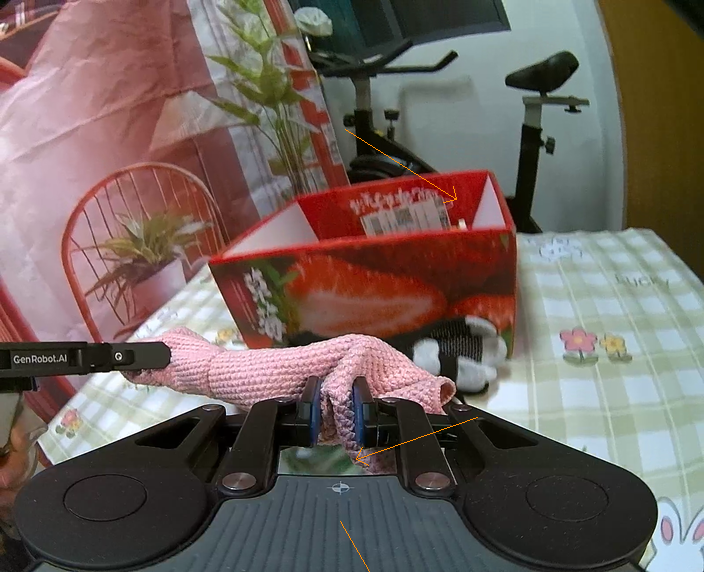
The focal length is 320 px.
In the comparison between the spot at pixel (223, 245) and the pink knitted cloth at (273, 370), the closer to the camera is the pink knitted cloth at (273, 370).
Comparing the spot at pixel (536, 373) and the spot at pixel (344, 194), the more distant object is the spot at pixel (344, 194).
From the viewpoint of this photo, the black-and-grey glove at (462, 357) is 25.4 cm away.
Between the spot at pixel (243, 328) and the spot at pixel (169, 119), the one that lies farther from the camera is the spot at pixel (169, 119).
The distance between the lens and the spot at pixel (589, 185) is 87.8 cm.
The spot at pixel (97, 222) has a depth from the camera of 54.1 cm.
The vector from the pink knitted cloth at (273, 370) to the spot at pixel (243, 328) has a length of 24.2 cm.
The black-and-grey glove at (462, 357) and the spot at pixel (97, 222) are 70.4 cm apart.
